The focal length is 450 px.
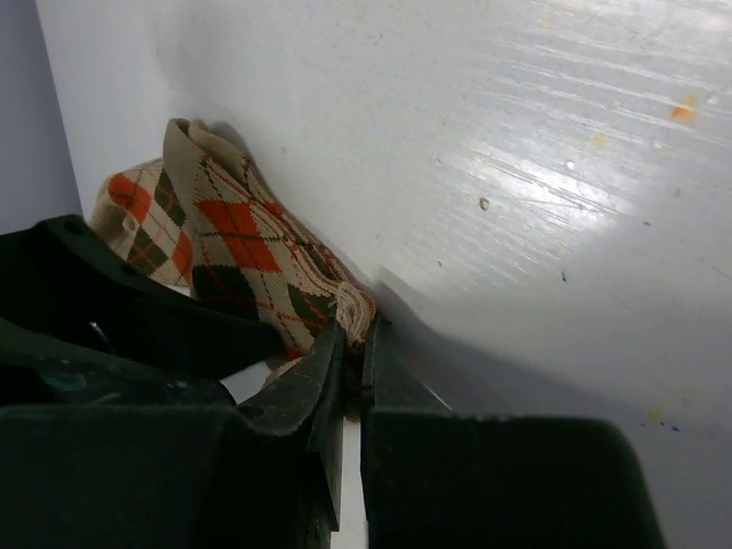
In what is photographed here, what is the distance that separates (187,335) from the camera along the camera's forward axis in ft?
0.630

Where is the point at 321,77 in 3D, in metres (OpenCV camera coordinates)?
(-0.016, -0.060, 0.137)

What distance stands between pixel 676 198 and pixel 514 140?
3.4 cm

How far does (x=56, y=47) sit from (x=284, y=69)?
370mm

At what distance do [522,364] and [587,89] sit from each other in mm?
64

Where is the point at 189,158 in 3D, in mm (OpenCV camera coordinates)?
(-80, -49, 192)

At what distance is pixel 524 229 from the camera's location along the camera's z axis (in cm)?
10.1

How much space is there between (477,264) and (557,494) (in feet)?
0.282

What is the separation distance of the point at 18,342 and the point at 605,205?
0.579ft

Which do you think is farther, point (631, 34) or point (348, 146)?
point (348, 146)

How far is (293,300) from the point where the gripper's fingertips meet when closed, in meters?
0.038

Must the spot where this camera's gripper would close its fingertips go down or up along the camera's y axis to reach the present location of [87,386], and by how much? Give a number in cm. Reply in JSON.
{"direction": "down", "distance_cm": 2.0}

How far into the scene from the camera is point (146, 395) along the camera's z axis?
0.148m

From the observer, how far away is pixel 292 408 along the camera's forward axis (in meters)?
0.075

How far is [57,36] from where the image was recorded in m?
0.375

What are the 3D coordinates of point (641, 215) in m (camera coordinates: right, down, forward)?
(0.049, -0.010, 0.082)

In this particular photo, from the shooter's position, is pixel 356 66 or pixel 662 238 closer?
pixel 662 238

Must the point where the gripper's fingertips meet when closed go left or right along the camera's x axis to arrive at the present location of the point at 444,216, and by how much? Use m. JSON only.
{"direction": "right", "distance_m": 0.023}

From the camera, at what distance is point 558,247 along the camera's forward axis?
9.6cm

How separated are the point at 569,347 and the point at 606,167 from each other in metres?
0.040

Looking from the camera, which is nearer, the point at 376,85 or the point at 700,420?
the point at 700,420

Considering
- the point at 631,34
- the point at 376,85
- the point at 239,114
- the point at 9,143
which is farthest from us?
the point at 9,143

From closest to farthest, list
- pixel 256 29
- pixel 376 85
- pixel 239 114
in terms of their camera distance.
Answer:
pixel 376 85 → pixel 256 29 → pixel 239 114

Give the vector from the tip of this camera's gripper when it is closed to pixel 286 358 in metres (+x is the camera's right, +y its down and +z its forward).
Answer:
(-0.034, 0.020, 0.049)

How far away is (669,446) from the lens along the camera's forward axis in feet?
0.295

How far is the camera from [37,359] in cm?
14.5

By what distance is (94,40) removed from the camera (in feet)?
0.995
